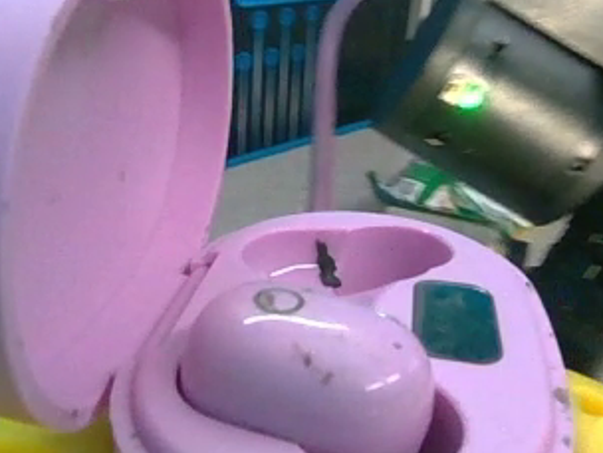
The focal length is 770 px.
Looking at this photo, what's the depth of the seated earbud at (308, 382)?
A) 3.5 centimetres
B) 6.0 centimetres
B)
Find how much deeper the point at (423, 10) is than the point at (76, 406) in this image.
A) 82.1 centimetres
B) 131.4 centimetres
A)
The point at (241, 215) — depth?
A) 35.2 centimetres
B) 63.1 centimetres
B)
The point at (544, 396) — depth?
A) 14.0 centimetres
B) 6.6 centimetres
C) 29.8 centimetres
B)
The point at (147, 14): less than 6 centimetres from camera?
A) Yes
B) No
B)
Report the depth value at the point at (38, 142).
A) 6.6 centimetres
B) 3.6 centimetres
A)
